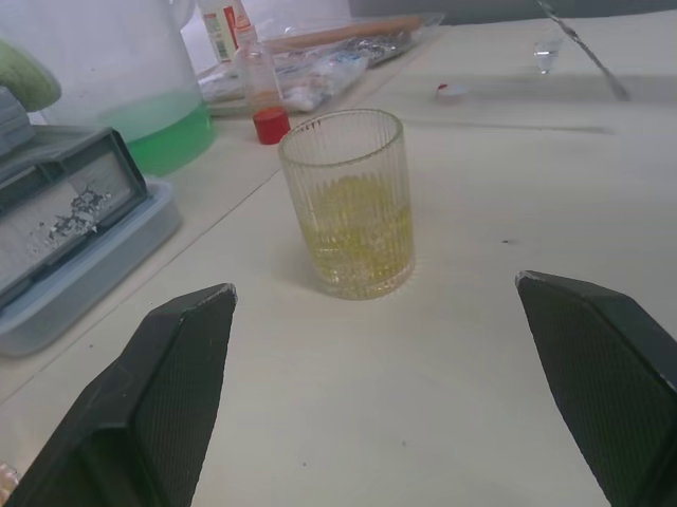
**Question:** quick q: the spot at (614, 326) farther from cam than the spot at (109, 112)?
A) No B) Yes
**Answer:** A) No

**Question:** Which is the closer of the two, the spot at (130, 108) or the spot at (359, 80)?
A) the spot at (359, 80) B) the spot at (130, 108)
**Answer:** B) the spot at (130, 108)

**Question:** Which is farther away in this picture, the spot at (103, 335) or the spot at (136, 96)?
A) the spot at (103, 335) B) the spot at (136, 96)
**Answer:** B) the spot at (136, 96)

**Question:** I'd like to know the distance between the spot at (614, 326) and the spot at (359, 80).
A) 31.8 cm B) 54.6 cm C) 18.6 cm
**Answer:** B) 54.6 cm

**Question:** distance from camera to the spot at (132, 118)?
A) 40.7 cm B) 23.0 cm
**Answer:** A) 40.7 cm

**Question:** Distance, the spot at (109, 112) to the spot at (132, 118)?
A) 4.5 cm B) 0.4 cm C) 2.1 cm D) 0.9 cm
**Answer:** C) 2.1 cm

